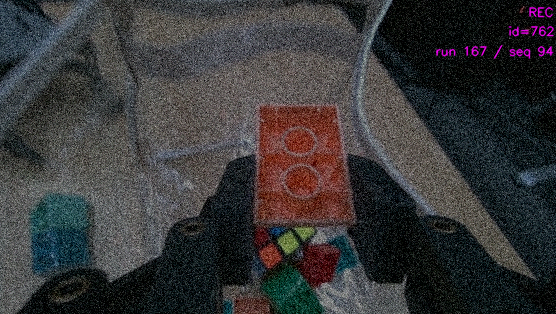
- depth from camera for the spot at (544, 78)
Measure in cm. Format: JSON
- {"answer_cm": 170.4}
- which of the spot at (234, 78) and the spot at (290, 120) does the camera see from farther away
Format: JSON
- {"answer": "spot at (234, 78)"}
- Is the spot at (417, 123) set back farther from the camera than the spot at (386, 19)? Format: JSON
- {"answer": false}
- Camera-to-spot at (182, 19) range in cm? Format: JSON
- {"answer_cm": 44.6}
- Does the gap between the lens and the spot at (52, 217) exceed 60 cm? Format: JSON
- {"answer": false}
